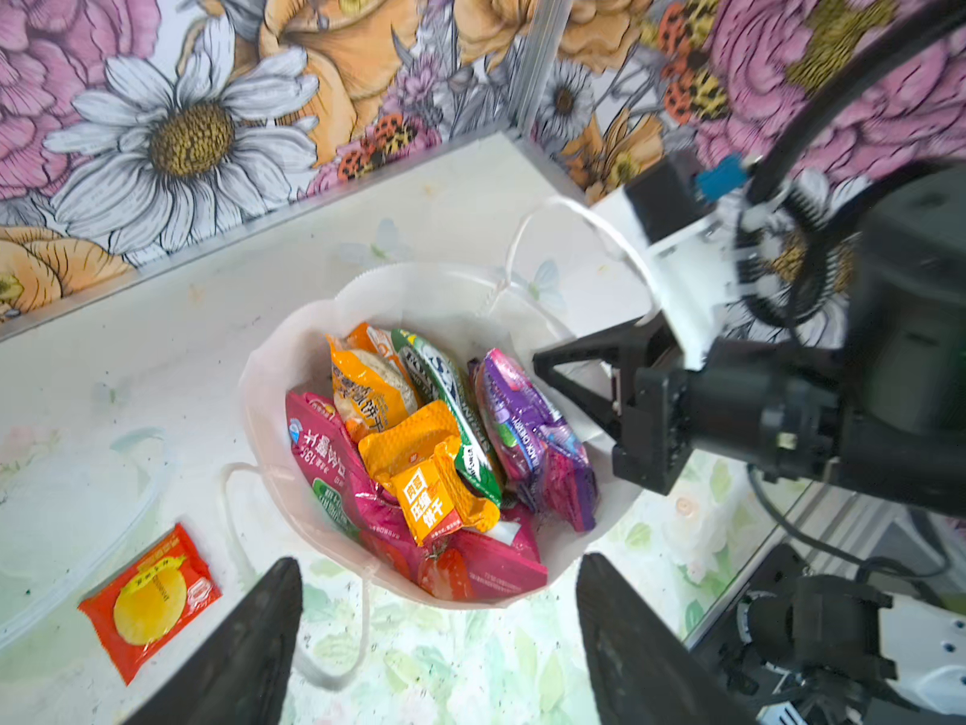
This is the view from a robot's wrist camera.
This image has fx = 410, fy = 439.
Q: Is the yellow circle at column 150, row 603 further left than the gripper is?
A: yes
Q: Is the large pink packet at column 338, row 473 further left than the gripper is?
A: yes
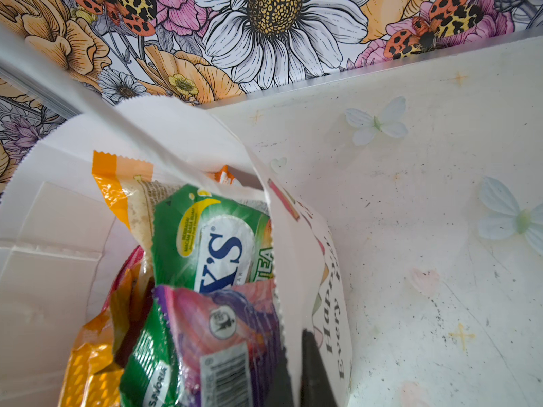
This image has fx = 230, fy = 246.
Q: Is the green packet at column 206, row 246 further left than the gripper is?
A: yes
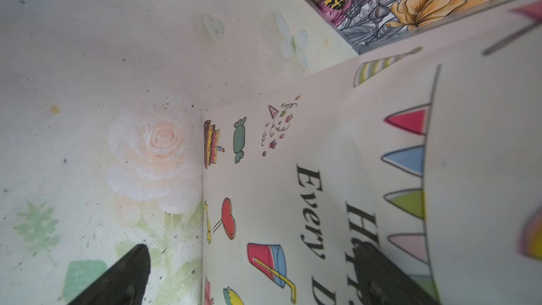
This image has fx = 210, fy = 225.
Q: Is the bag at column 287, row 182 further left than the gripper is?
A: no
